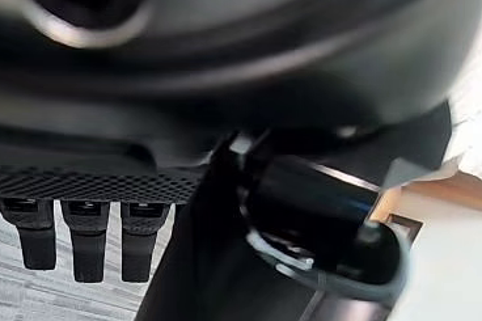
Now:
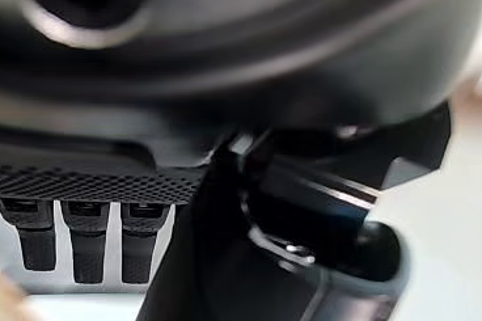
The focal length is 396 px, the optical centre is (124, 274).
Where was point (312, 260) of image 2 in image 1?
on the gripper
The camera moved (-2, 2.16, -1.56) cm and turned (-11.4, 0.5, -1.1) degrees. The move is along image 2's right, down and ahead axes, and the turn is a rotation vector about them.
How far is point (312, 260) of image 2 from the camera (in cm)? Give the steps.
Match in image 1: it moves with the camera, so can't triangulate
Depth by eye ≈ 5.5 cm
